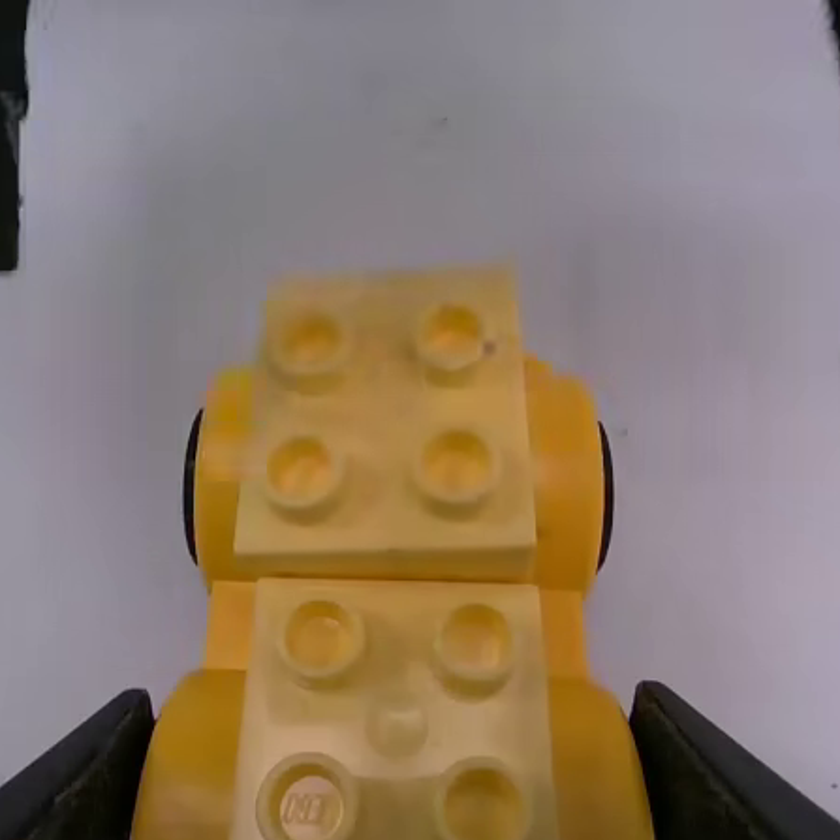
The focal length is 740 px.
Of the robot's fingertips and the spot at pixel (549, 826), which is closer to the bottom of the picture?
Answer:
the spot at pixel (549, 826)
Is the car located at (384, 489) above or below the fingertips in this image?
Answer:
above
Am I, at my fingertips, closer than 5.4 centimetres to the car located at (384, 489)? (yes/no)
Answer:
yes
